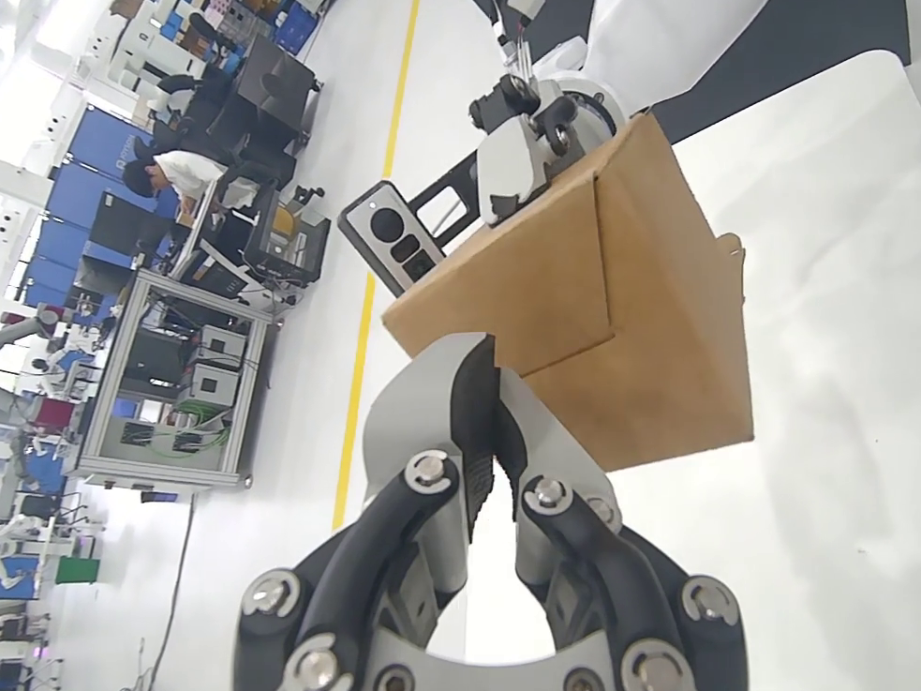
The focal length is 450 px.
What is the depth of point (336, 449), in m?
2.23
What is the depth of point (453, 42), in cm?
255.6
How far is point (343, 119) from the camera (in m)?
3.45
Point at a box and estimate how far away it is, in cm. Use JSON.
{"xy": [605, 292], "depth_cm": 12.0}
